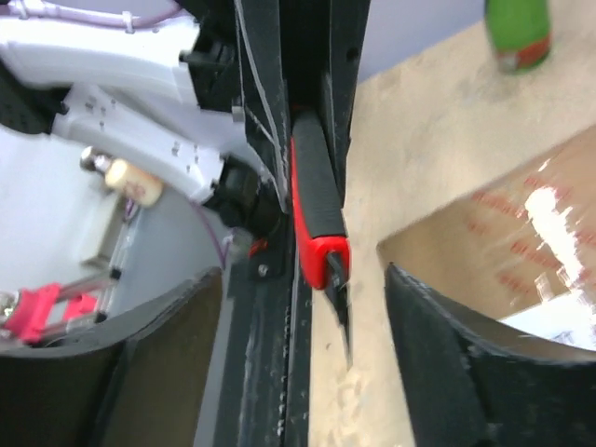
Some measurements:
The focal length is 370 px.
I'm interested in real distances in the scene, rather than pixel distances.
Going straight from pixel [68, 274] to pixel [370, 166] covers two hundred thirty centimetres.
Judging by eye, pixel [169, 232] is eighty-four centimetres from the camera.
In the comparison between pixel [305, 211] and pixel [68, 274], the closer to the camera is pixel [305, 211].
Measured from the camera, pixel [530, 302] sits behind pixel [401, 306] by six centimetres.
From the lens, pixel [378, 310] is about forty-five centimetres away.
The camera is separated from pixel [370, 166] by fifty-seven centimetres.
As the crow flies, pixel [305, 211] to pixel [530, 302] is thirteen centimetres.
